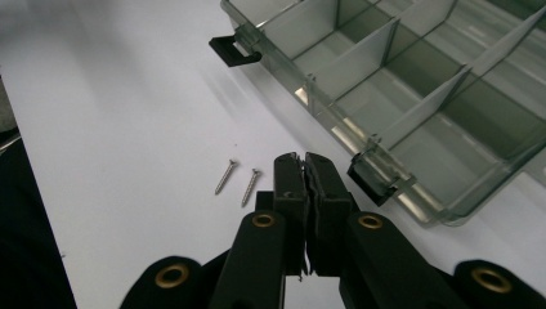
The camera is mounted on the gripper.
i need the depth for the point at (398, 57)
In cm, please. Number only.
17.7

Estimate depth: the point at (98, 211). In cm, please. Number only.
18.6

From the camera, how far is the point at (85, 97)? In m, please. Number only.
0.229

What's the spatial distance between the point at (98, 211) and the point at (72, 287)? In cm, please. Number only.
4.6

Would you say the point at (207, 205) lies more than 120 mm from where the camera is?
Yes

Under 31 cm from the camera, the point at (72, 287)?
Yes

